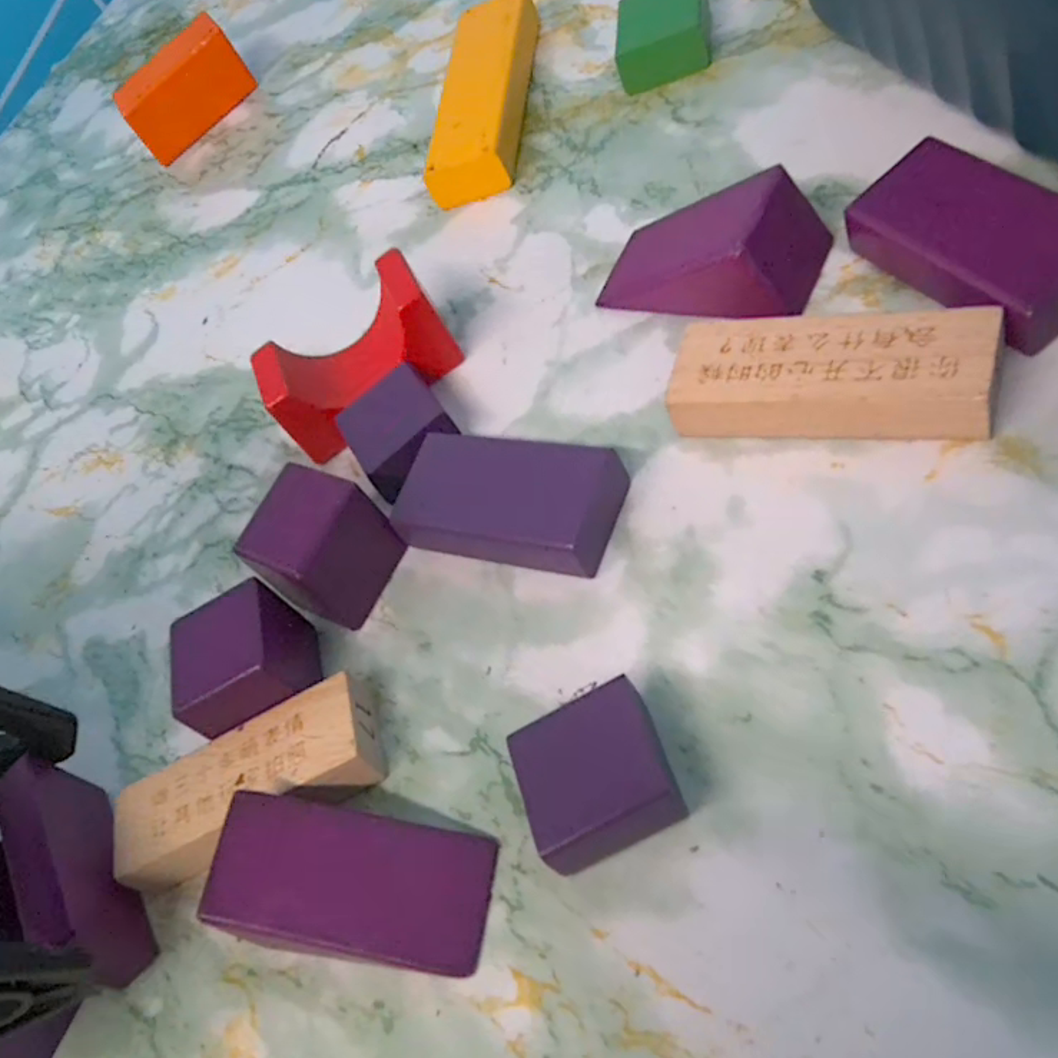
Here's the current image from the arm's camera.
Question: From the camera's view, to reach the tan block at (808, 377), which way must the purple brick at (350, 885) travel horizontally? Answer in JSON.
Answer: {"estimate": "right"}

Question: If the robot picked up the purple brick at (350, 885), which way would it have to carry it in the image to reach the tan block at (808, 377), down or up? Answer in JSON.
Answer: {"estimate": "up"}

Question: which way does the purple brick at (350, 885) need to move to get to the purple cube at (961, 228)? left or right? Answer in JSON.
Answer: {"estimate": "right"}

